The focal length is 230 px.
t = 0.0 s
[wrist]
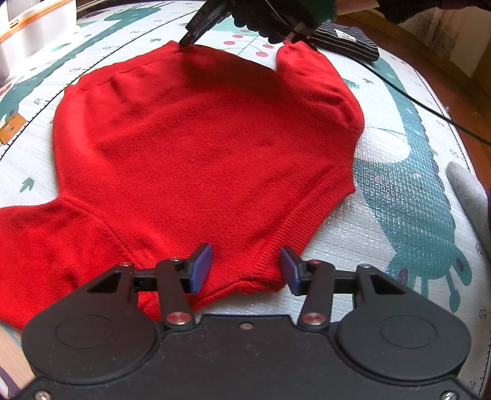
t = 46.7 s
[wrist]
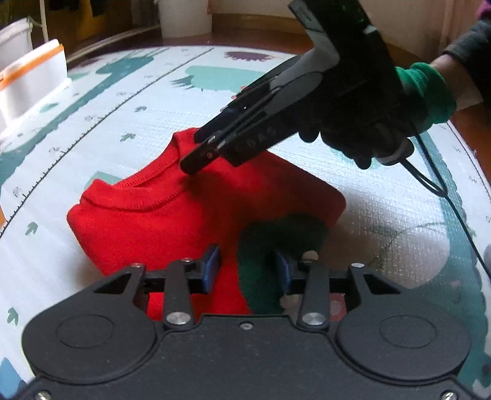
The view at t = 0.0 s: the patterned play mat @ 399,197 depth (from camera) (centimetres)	22.1
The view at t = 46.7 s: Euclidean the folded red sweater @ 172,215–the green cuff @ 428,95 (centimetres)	24.5
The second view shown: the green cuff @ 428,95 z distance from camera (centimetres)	13.7
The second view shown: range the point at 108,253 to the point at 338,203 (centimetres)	19.2
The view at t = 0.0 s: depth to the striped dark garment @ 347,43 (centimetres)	41.9
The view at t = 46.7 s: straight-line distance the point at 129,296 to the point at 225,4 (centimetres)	149.5
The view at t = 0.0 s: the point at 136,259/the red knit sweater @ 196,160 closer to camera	point at 136,259
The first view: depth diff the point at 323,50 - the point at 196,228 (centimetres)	26.0
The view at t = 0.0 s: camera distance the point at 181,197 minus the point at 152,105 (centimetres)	-5.6
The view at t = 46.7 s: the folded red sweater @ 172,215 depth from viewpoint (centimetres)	17.6
